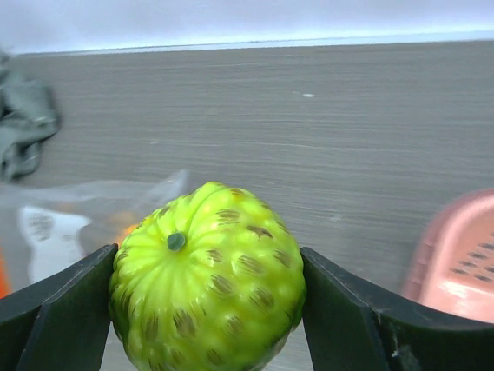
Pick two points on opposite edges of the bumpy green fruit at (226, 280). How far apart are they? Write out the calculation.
Physical span ≈ 7.1 cm
Edge pixels: (119, 339), (296, 242)
Span in pixels = √((296 - 119)² + (339 - 242)²) = 202 px
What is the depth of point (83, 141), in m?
0.623
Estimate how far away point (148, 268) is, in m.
0.120
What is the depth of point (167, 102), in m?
0.606
